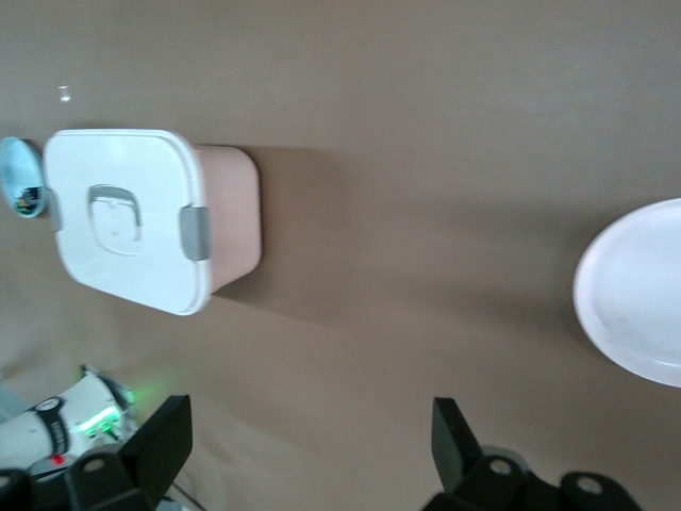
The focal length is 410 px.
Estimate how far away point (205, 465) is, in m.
0.86
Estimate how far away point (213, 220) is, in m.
0.52
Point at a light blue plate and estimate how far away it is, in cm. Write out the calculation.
Pixel: (19, 160)
Opposite edges: (17, 138), (26, 218)
Span in pixels = √((26 − 17)² + (218 − 138)²) = 81 px
Real span ≈ 17.9 cm
Distance = focal length × real span ÷ span in pixels = 410 × 17.9 ÷ 81 = 90.6 cm
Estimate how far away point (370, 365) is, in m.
0.59
